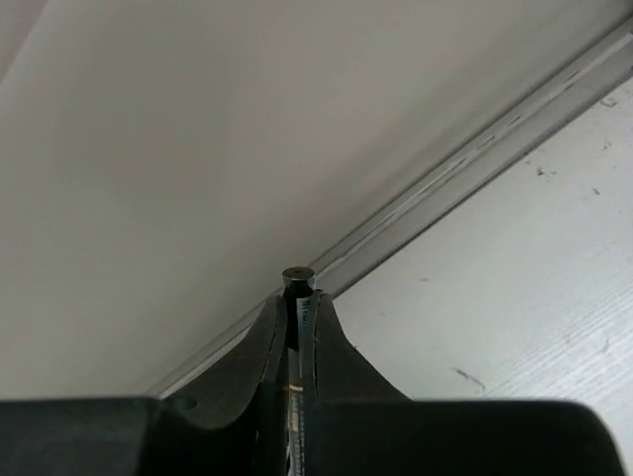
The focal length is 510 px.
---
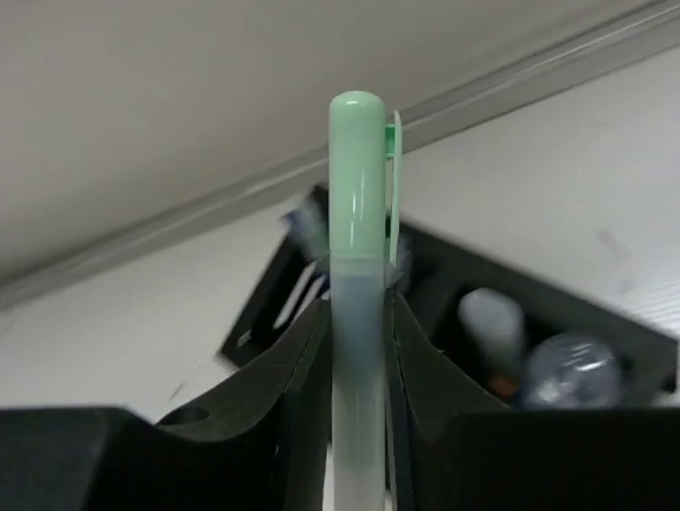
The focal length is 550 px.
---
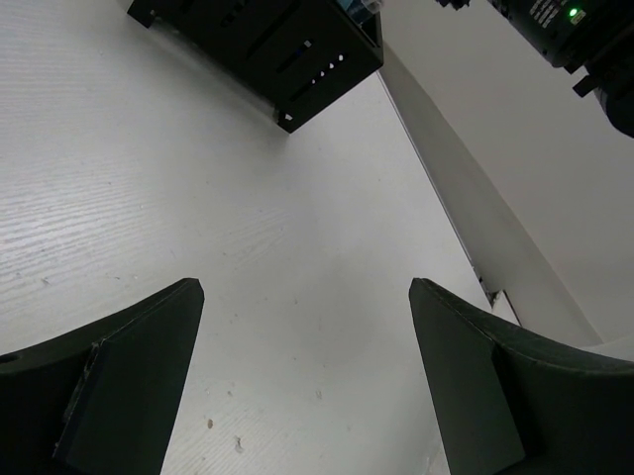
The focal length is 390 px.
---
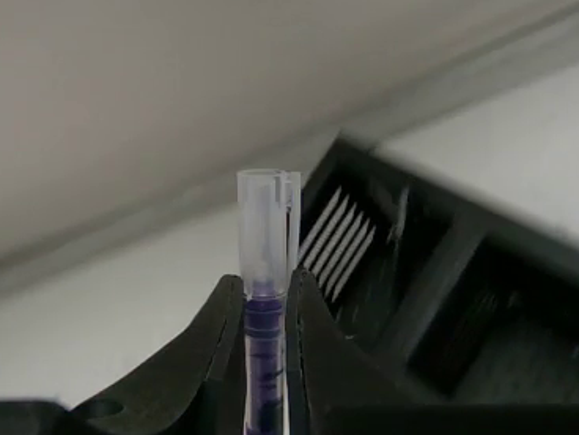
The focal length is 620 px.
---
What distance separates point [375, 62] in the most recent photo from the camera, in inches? 19.1
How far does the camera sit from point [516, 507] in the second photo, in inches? 1.2
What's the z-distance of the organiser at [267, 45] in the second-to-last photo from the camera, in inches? 13.5
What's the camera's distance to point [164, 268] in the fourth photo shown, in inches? 21.4
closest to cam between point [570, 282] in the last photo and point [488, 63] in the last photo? point [570, 282] in the last photo
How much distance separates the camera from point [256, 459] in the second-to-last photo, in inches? 10.8
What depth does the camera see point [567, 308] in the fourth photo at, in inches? 12.1
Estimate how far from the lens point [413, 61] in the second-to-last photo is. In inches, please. 28.2
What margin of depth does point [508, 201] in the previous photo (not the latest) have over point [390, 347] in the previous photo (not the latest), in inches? 10.9
